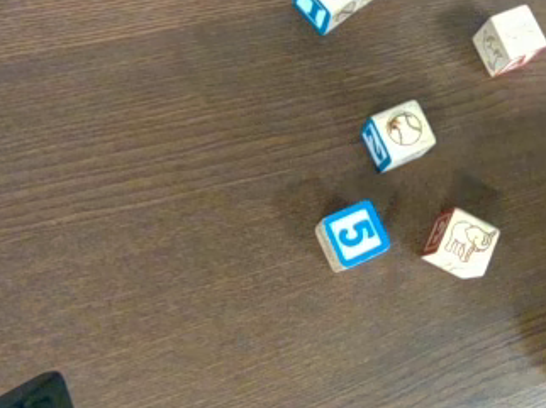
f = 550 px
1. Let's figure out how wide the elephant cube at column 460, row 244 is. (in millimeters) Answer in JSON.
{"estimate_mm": 36}
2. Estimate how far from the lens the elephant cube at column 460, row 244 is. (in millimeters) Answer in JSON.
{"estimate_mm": 315}
